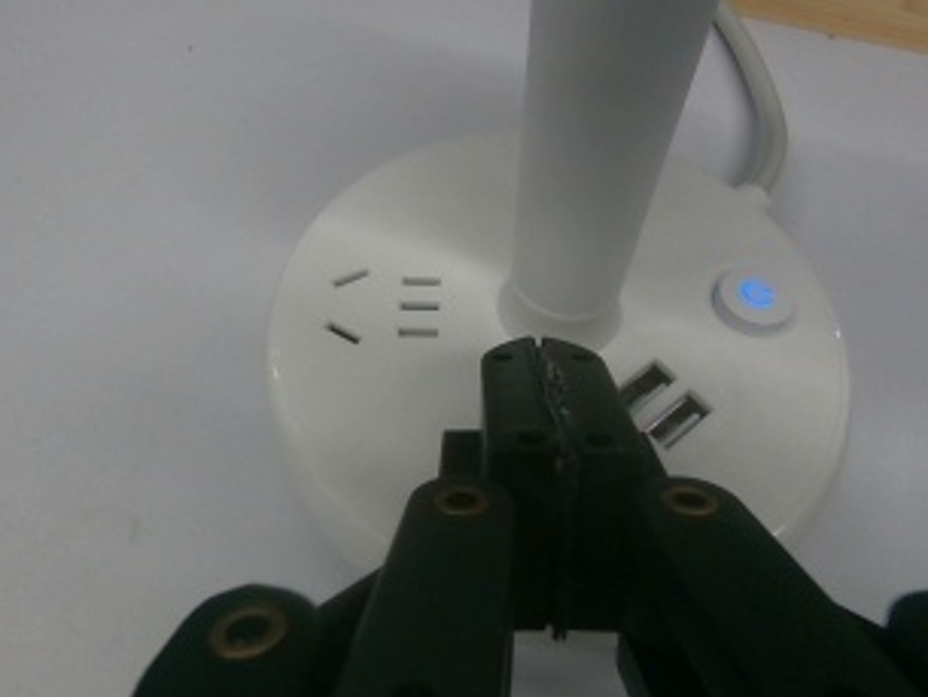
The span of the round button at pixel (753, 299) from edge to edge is 16 millimeters.
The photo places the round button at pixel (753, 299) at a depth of 134 millimeters.
